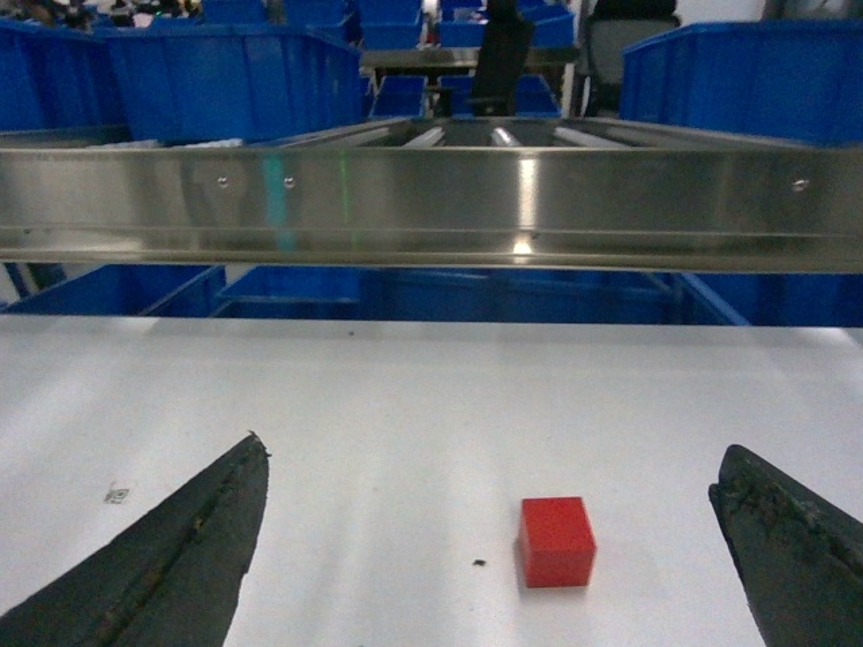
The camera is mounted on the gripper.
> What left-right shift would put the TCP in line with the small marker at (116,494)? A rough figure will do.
Left: 0.23 m
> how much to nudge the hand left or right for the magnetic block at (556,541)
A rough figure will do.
Right: 0.05 m
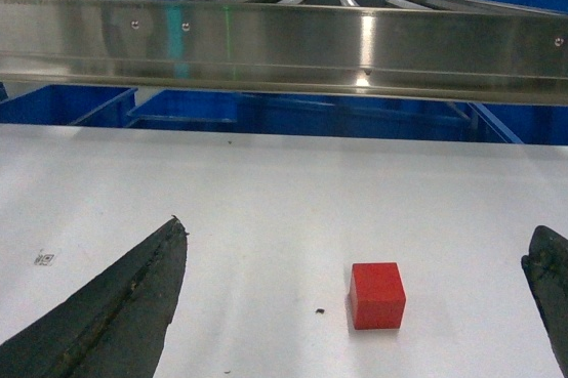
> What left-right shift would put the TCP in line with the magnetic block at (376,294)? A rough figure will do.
Right: 0.03 m
